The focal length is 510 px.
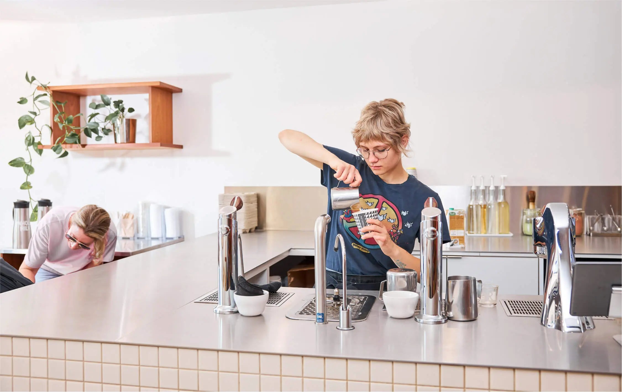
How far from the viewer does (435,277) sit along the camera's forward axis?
45.5 inches

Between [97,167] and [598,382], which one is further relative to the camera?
[97,167]

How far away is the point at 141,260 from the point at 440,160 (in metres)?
1.87

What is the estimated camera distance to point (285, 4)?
3223mm

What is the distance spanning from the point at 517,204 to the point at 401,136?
1.71 meters

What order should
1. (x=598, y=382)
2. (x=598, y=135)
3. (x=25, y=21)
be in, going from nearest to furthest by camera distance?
(x=598, y=382) → (x=598, y=135) → (x=25, y=21)

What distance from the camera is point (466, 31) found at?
307 centimetres

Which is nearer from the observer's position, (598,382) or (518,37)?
(598,382)

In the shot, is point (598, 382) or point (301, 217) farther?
point (301, 217)

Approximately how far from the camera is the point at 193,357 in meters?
1.03

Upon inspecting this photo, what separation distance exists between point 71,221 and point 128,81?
1.33 m

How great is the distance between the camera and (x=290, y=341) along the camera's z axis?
106cm

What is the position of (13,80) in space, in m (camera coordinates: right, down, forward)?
(-2.11, -0.82, 3.60)

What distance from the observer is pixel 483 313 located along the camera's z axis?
128 centimetres

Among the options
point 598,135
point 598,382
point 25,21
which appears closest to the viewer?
point 598,382

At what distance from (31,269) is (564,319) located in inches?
95.0

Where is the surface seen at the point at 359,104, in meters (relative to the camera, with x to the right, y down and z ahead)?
(0.31, -0.58, 3.21)

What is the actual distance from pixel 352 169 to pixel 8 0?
2816mm

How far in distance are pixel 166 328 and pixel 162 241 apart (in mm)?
2220

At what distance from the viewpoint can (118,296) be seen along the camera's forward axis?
148cm

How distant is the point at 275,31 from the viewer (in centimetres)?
330

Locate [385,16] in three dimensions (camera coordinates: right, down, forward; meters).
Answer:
(0.46, -1.11, 3.15)

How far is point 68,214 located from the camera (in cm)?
262
